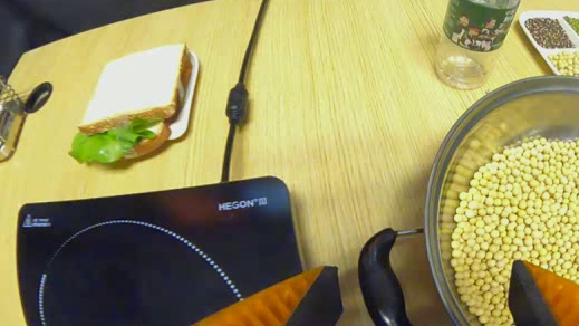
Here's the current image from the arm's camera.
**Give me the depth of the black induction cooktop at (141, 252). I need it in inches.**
8 in

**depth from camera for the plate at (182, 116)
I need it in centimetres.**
31 cm

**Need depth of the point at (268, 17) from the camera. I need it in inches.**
16 in

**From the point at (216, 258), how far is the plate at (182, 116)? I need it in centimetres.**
16 cm

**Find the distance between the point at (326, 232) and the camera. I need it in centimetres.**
24 cm

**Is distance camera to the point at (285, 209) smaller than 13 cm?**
nope

